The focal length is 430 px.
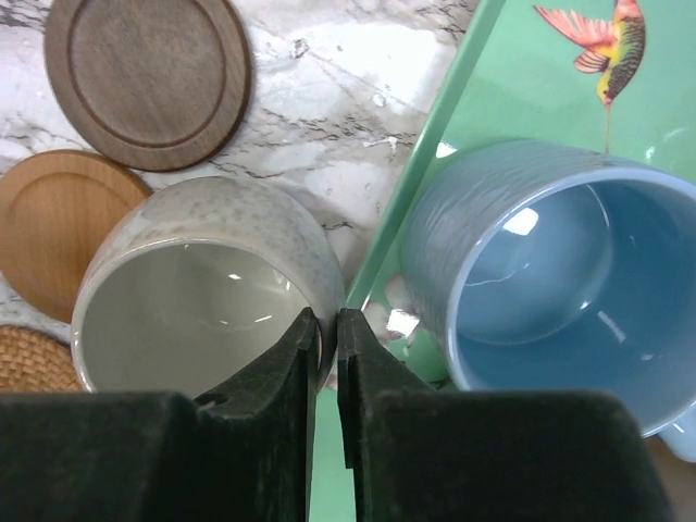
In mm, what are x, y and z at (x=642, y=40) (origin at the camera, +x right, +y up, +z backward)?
(125, 95, -181)

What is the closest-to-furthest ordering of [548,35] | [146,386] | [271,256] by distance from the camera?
1. [271,256]
2. [146,386]
3. [548,35]

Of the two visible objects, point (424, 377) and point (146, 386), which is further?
point (424, 377)

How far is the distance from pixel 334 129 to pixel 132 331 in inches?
4.73

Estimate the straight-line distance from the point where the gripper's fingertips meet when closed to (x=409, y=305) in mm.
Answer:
78

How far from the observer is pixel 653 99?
7.38 inches

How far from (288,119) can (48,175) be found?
0.117 metres

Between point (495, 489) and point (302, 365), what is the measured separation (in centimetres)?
7.2

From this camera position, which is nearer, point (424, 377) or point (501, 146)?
point (501, 146)

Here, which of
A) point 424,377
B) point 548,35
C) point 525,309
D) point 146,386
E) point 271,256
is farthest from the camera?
point 424,377

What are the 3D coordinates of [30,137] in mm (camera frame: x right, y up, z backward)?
(-151, 59, -201)

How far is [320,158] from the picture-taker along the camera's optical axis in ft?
0.661

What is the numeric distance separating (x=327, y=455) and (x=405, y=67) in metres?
0.208

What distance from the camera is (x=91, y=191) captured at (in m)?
0.202

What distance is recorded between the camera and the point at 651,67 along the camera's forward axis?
18.4cm

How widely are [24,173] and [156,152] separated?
0.065m

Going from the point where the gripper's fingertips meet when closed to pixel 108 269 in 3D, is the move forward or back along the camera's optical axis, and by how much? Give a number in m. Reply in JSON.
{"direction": "back", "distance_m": 0.030}

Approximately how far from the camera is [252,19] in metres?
0.185

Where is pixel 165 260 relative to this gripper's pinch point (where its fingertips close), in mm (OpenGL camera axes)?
(-66, 19, -19)

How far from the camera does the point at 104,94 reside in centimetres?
18.8

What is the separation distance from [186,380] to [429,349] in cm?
12.0

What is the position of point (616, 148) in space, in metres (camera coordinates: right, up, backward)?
(0.122, 0.052, -0.194)

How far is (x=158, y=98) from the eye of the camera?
7.43 inches

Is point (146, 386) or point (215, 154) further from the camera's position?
point (215, 154)

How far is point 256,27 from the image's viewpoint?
18.6 centimetres

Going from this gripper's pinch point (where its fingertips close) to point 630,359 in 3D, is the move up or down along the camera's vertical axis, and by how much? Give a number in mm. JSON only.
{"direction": "down", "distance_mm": 19}

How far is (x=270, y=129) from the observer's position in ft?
0.649
